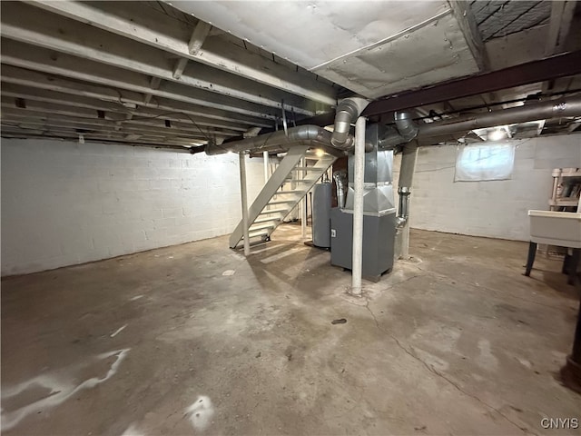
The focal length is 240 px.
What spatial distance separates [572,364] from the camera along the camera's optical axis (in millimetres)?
1602

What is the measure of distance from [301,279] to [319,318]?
0.88 meters

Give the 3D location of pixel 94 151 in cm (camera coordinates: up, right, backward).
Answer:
(110, -323, -396)

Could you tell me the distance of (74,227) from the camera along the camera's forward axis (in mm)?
3857

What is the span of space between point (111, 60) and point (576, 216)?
169 inches

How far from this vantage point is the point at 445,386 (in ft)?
4.80

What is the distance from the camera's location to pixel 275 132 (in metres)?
2.92

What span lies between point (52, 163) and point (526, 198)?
8167 millimetres

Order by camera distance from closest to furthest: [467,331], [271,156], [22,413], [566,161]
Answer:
[22,413] → [467,331] → [566,161] → [271,156]

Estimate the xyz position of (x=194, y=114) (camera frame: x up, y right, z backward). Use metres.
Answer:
(1.15, -1.07, -2.68)

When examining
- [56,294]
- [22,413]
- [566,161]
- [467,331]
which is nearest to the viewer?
[22,413]

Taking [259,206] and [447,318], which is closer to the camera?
[447,318]

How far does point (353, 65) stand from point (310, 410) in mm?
2084

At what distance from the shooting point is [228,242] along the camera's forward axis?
4961 mm

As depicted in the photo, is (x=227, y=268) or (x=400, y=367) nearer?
(x=400, y=367)

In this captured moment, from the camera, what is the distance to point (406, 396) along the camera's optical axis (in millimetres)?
1403

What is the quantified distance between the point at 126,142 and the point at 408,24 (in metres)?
4.50

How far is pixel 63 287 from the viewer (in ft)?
9.95

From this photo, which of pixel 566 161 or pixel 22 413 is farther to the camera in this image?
pixel 566 161

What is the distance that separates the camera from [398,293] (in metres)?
2.63

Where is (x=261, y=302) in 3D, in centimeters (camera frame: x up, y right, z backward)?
(-89, -30, -252)

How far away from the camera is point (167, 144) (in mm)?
4484

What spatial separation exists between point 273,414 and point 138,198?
173 inches
